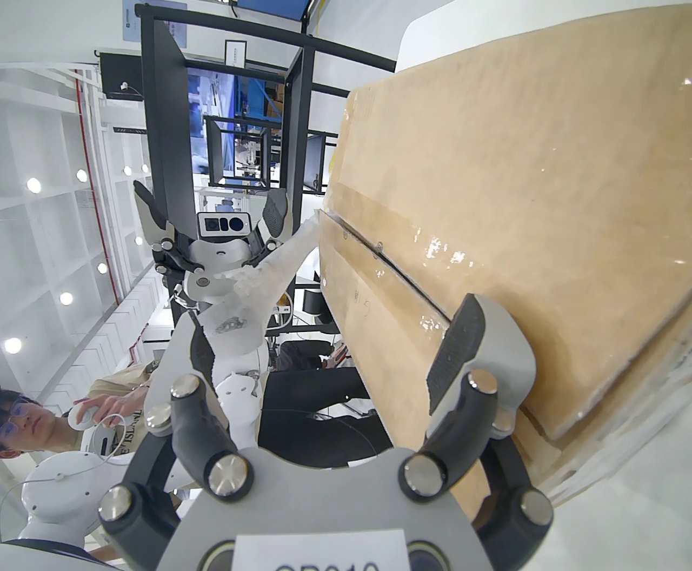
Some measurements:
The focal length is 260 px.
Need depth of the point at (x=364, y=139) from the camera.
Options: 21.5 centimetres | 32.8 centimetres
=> 21.5 centimetres
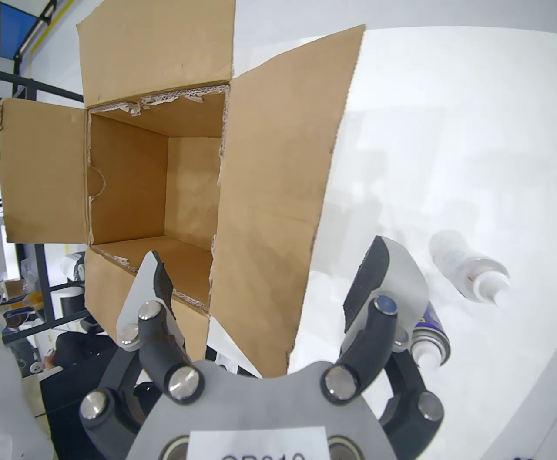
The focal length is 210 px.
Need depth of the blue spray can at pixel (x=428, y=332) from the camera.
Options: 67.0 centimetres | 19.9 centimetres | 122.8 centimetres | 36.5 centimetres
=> 19.9 centimetres
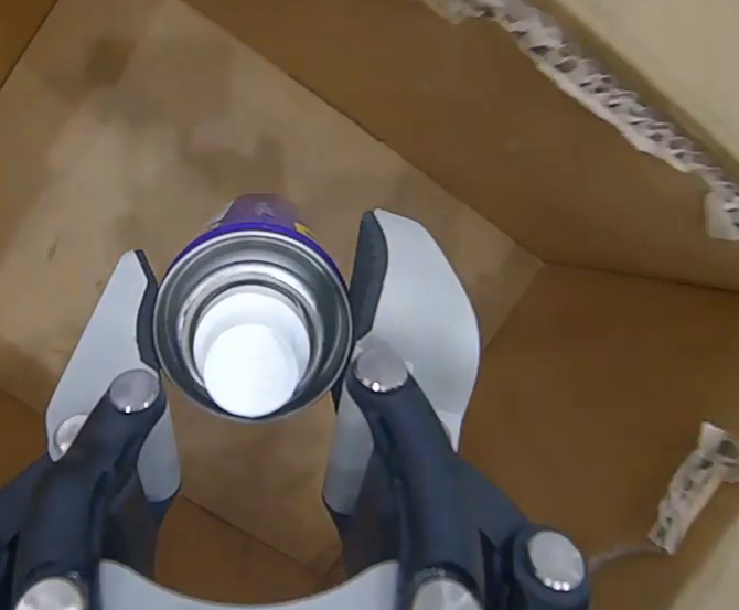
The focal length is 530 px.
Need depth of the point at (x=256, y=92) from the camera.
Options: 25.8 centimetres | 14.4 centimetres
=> 25.8 centimetres
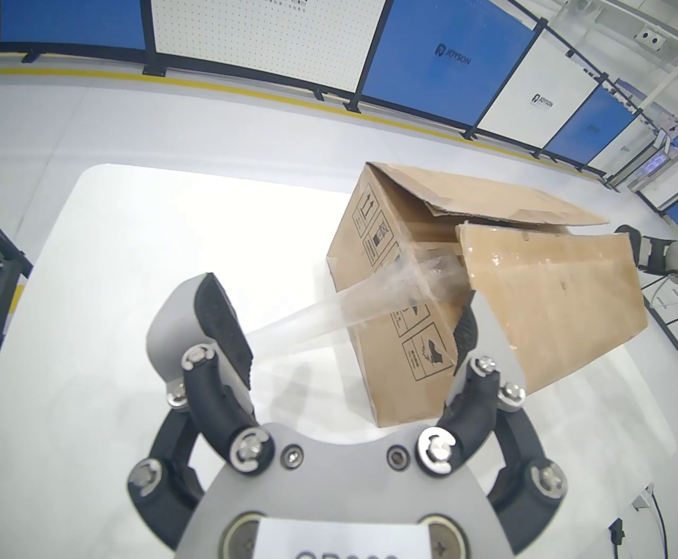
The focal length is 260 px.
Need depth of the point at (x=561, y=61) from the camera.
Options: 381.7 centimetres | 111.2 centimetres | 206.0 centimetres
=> 206.0 centimetres
